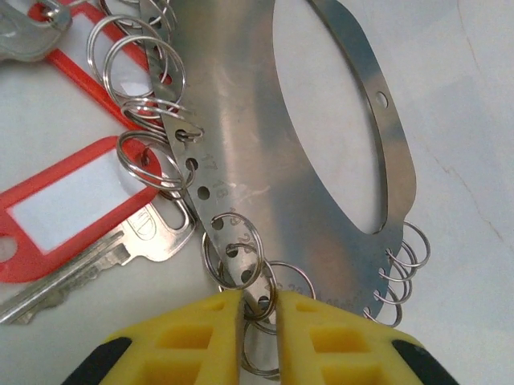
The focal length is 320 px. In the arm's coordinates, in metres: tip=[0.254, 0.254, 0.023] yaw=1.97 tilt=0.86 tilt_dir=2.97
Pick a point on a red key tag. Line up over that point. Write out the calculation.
Red key tag: at (65, 208)
Going straight down, the gripper lands at: (251, 303)
Error right in the picture ≈ -0.053 m
Error up in the picture ≈ 0.026 m
Picture right, in the arm's axes = (cos(yaw), sin(yaw)) = (cos(1.97), sin(1.97)) = (-0.389, 0.921)
Picture up, in the arm's axes = (-sin(yaw), cos(yaw)) = (-0.921, -0.389)
Move = error right × picture right + error up × picture up = -0.053 × (-0.389, 0.921) + 0.026 × (-0.921, -0.389) = (-0.003, -0.059) m
Goal = tip + move = (0.254, 0.254) + (-0.003, -0.059) = (0.251, 0.195) m
Distance to move = √((-0.003)² + (-0.059)²) = 0.059 m
Lined up before the move (within 0.02 m)? 0.059 ≥ 0.02, so no
